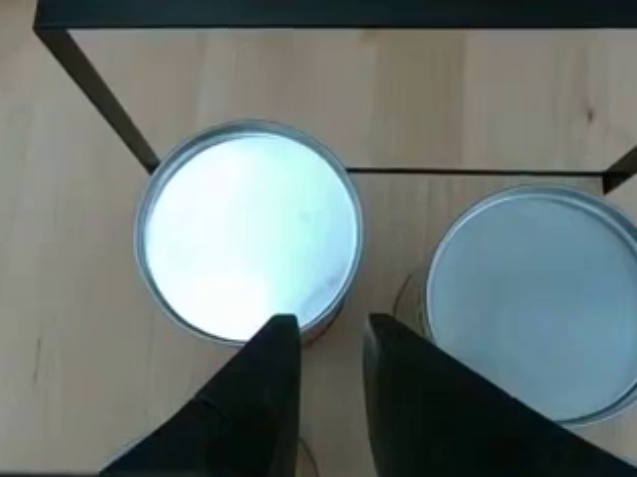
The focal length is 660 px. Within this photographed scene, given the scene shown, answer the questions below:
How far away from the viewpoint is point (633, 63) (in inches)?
13.95

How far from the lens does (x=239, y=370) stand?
0.082 metres

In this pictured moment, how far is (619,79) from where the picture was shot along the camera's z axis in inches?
13.88

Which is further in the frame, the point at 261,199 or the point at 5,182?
the point at 5,182

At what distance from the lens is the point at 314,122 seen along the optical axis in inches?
13.74

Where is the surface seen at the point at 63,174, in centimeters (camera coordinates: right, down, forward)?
(-13.9, -3.5, 34.5)

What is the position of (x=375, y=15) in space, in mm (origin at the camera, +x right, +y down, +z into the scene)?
(14, -56, 165)

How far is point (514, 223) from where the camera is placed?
0.642ft

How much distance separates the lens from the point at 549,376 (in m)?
0.187

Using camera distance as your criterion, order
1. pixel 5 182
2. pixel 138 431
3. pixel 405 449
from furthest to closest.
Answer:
pixel 5 182 → pixel 138 431 → pixel 405 449

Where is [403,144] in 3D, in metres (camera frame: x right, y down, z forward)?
(0.044, -0.049, 0.346)

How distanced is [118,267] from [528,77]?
0.780 ft

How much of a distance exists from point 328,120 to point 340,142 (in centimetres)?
1.4

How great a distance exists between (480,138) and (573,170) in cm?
4.9

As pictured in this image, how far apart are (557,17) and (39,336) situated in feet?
0.933

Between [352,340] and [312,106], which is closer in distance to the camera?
[352,340]

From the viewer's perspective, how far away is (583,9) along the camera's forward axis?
14.3 cm

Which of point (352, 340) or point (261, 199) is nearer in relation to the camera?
point (261, 199)

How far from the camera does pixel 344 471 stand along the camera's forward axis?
0.974 ft

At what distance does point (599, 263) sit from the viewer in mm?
194

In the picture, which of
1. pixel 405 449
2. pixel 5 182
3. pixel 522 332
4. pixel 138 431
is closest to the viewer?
pixel 405 449

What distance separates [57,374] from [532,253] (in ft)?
0.792
